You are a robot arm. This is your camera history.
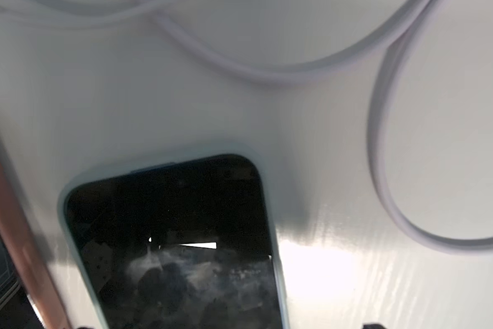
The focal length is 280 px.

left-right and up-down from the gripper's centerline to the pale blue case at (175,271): left by 2 centimeters, up by 1 centimeter
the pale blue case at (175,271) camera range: 11 centimeters
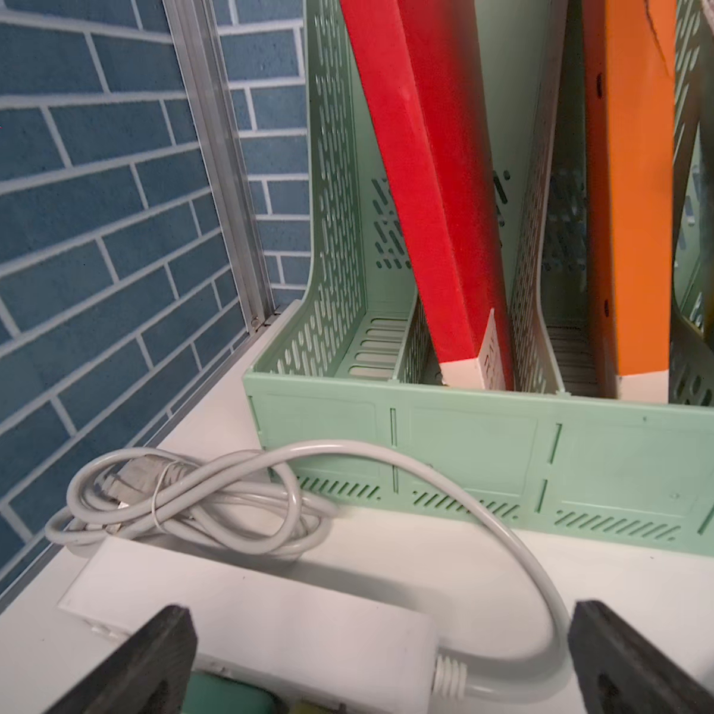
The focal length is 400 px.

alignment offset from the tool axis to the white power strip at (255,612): left by 5 centimeters, down by 6 centimeters
